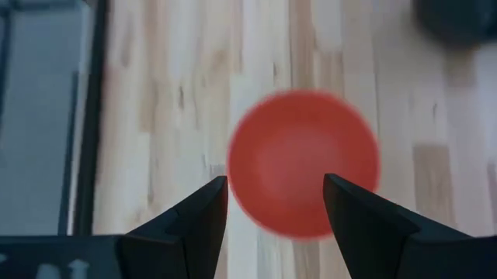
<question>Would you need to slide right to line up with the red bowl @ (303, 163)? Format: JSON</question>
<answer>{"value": true}</answer>
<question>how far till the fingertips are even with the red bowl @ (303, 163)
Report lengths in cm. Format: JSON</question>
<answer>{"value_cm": 19.3}</answer>
